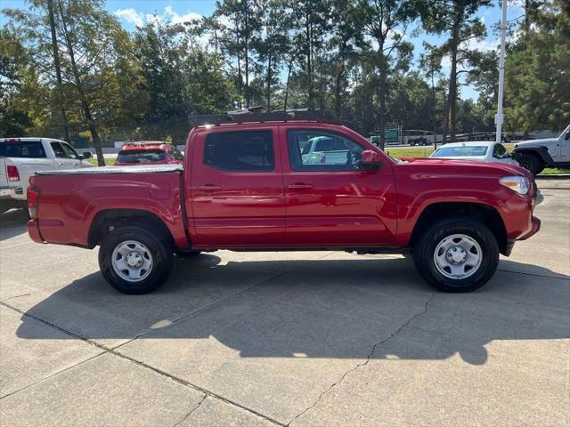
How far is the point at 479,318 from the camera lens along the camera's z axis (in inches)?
157

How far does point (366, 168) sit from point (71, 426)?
338 cm

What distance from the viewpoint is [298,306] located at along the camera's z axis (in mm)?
4402

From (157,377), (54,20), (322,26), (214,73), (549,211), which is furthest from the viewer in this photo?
(322,26)

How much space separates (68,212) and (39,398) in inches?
97.6

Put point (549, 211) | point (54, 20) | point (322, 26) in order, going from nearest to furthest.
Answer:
point (549, 211) < point (54, 20) < point (322, 26)

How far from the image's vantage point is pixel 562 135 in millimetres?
15070

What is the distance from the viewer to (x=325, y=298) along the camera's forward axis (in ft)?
15.1

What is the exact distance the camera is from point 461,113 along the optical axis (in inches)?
3115

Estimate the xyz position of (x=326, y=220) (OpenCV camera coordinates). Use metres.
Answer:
(0.45, 0.07, 4.69)

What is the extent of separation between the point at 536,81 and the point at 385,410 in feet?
92.6

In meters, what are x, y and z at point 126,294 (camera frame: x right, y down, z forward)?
(-1.82, 0.93, 4.95)

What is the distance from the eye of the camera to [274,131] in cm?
480

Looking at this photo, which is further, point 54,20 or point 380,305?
point 54,20

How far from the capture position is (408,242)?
4.76 m

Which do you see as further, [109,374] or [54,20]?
[54,20]

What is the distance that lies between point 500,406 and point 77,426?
2.60m

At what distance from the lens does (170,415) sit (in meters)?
2.69

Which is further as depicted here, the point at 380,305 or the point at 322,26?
the point at 322,26

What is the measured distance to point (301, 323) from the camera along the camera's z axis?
398cm

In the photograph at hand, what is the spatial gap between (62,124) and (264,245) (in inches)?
664

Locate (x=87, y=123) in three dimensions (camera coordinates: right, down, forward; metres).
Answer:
(-8.61, -3.95, 18.81)

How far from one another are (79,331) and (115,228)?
1.45m
